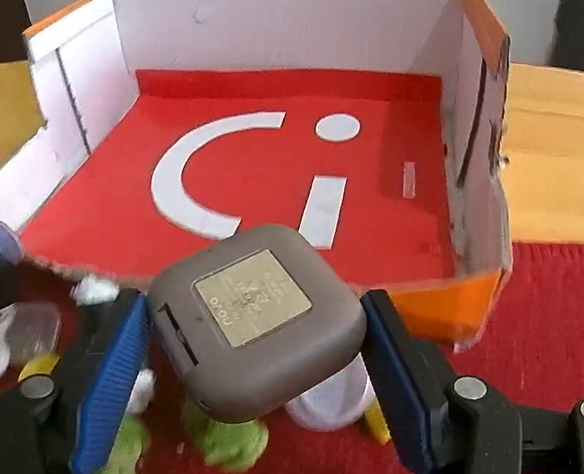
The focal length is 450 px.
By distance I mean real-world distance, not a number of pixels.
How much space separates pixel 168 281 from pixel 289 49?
0.26 metres

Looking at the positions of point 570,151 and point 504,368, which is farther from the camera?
point 570,151

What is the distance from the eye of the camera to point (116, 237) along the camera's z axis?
250 mm

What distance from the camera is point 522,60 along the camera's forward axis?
1209mm

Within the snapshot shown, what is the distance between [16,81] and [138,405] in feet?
1.54

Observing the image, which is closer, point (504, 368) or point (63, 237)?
point (504, 368)

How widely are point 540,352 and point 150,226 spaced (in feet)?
0.73

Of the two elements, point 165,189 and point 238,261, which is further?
point 165,189

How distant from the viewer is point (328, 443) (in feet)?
0.56

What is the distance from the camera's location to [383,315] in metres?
0.10

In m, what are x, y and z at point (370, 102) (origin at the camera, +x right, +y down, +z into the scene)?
(0.062, -0.102, 0.332)

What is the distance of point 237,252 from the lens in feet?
0.39

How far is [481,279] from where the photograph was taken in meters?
0.15

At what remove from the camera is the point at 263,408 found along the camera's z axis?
100 millimetres

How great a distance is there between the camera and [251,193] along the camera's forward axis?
0.907 ft

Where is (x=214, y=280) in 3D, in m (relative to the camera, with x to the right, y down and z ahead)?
(-0.020, 0.011, 0.114)

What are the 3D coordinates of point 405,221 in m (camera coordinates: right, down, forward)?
(0.063, -0.008, 0.246)

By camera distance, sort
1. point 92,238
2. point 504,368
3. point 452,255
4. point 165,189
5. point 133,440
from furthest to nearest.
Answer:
point 165,189 > point 92,238 > point 452,255 > point 504,368 > point 133,440

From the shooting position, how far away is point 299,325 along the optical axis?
104mm

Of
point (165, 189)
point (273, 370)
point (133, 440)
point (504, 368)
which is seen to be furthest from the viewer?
point (165, 189)

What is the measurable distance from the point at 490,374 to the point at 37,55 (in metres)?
0.31

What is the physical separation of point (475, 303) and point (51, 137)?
277mm

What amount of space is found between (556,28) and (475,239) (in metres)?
1.29
